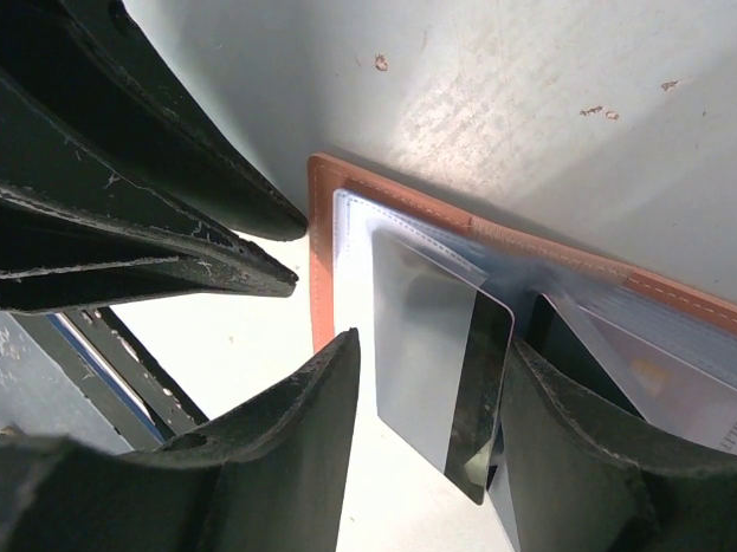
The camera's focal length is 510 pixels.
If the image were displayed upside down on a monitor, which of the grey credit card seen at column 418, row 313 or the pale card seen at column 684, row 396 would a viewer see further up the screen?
the pale card
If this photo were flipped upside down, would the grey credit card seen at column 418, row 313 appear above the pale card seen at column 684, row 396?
no
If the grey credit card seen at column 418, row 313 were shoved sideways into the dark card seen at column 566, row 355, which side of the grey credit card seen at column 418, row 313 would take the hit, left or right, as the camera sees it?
right
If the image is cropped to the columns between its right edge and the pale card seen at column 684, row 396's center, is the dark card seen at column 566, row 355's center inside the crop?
no
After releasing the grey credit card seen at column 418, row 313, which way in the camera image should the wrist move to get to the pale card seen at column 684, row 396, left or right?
right
